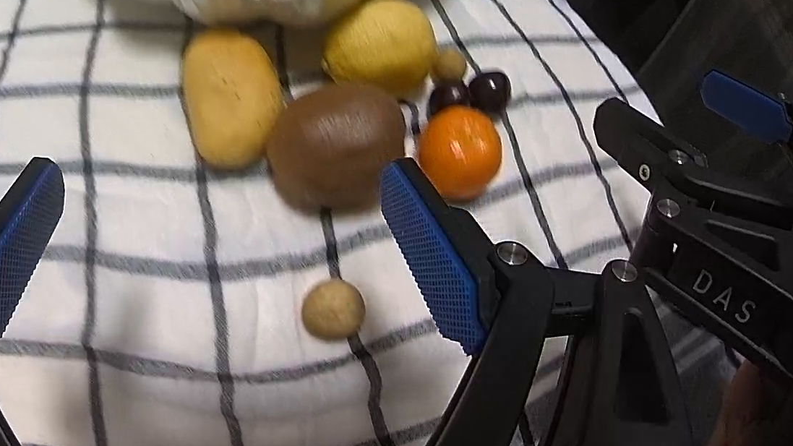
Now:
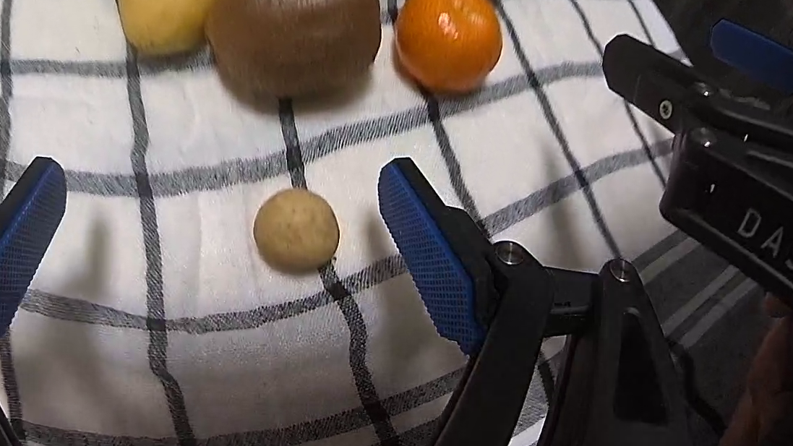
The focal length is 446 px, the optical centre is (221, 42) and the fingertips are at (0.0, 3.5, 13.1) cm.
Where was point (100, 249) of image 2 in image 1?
[178, 321]
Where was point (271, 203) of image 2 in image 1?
[316, 292]
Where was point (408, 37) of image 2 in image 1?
[426, 160]
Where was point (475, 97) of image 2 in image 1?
[476, 201]
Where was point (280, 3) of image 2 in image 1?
[330, 142]
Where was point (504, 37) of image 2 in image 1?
[505, 150]
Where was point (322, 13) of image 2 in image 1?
[363, 150]
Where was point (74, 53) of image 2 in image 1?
[149, 158]
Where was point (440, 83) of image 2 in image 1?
[449, 193]
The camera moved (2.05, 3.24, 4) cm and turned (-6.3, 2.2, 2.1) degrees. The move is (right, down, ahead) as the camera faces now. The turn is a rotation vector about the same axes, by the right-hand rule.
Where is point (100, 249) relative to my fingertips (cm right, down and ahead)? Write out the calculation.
In image 1: (178, 321)
Lens distortion: too large to triangulate
Depth ≈ 13.7 cm
Right of the camera ≈ -4.1 cm
Down from the camera ≈ 7.1 cm
Offset = (right, down, depth) − fingertips = (-4.1, 7.1, 13.7) − (0.0, 3.5, 13.1) = (-4.1, 3.6, 0.6) cm
Between the fingers? no
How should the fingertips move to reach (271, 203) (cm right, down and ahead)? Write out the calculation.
In image 1: (316, 292)
Lens distortion: too large to triangulate
Depth ≈ 13.1 cm
Right of the camera ≈ 1.5 cm
Down from the camera ≈ 5.0 cm
Offset = (right, down, depth) − fingertips = (1.5, 5.0, 13.1) − (0.0, 3.5, 13.1) = (1.5, 1.5, 0.0) cm
Between the fingers? maybe
